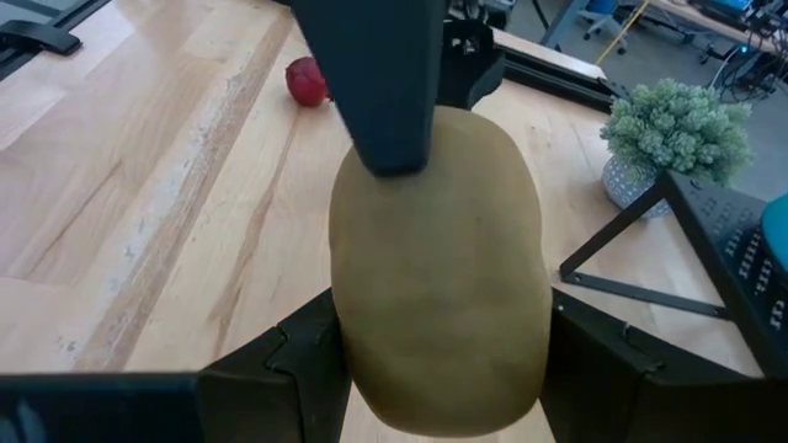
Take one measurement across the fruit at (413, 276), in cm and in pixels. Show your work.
Actual span ≈ 4.2 cm
Edges: (332, 287), (542, 260)
Span in pixels = sqrt((542 - 332)^2 + (287 - 260)^2) = 212 px
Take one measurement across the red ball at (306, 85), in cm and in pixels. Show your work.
Actual span ≈ 4.8 cm
Edges: (296, 61), (315, 106)
Span in pixels = sqrt((315 - 296)^2 + (106 - 61)^2) = 49 px
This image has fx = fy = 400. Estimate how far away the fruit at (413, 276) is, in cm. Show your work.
Distance from the camera = focal length * actual span / span in pixels = 400 * 4.2 / 212 = 7.9 cm
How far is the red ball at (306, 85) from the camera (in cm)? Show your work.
Distance from the camera = focal length * actual span / span in pixels = 400 * 4.8 / 49 = 39.2 cm
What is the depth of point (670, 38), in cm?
423.8
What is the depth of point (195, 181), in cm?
32.2
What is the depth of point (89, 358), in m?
0.224
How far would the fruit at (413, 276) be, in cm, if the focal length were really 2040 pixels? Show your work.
Distance from the camera = focal length * actual span / span in pixels = 2040 * 4.2 / 212 = 40.4 cm
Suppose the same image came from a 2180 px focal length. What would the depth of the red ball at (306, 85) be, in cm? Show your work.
Distance from the camera = focal length * actual span / span in pixels = 2180 * 4.8 / 49 = 213.6 cm
